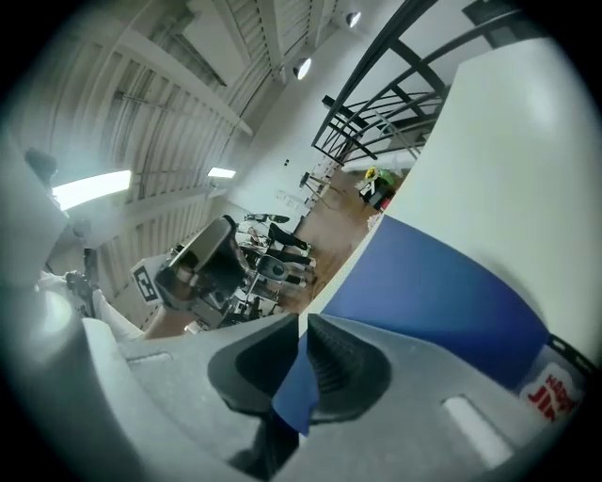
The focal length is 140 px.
the spot at pixel (251,181) camera depth (m) ... 4.24
the spot at pixel (249,231) camera depth (m) ... 2.45
the spot at pixel (238,283) camera depth (m) ... 0.22
the spot at pixel (239,178) camera depth (m) ... 4.15
the spot at pixel (196,247) camera depth (m) ... 0.15
the spot at pixel (259,202) camera depth (m) ... 4.55
distance camera to the spot at pixel (252,155) (m) ... 3.88
